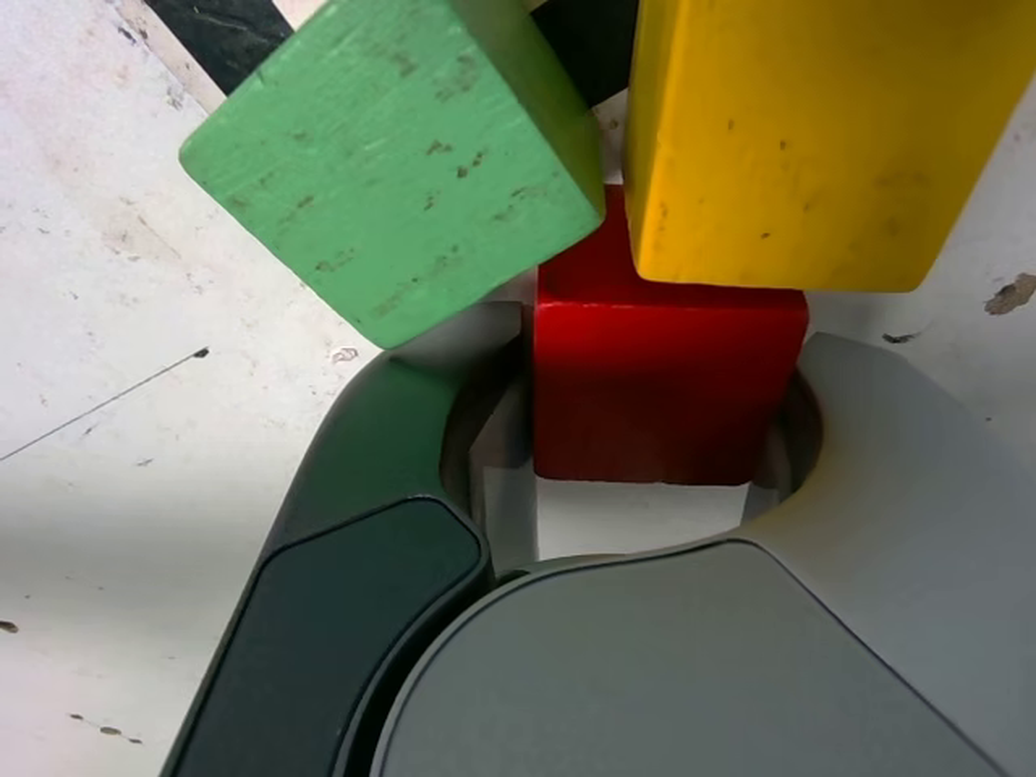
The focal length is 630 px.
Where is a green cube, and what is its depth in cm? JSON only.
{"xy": [408, 157], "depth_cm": 7.5}
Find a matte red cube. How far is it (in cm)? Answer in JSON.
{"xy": [659, 379], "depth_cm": 9.6}
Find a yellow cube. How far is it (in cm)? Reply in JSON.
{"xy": [811, 138], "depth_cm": 7.0}
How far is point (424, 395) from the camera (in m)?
0.09
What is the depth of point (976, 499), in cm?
6.7
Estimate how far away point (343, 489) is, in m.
0.08
